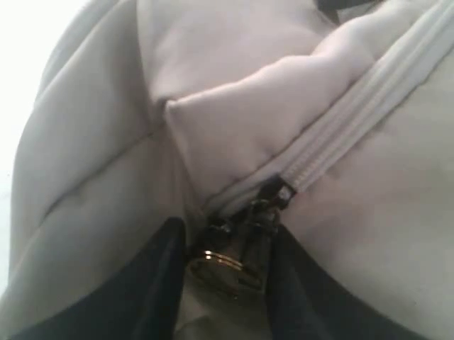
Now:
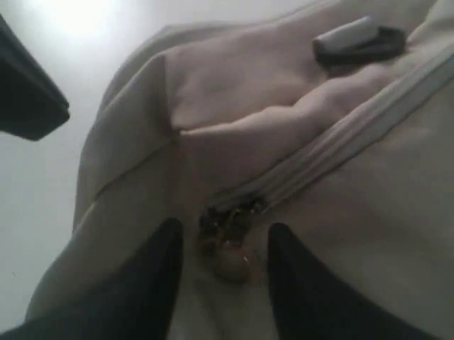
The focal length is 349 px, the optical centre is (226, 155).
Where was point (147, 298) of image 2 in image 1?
on the gripper
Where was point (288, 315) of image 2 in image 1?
on the gripper
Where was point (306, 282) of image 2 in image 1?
on the gripper
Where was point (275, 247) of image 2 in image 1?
on the gripper
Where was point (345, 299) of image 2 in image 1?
on the gripper
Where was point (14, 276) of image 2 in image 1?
out of view
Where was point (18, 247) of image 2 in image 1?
out of view
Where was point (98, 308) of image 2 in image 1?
on the gripper
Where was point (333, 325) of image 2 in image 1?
on the gripper
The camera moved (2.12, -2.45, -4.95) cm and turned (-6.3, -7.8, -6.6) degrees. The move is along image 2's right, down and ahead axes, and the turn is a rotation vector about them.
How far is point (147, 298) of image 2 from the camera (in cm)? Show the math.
Match in image 1: it moves with the camera, so can't triangulate
Depth ≈ 7.4 cm
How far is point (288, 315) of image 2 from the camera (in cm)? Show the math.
Match in image 1: it moves with the camera, so can't triangulate
Depth ≈ 9.3 cm
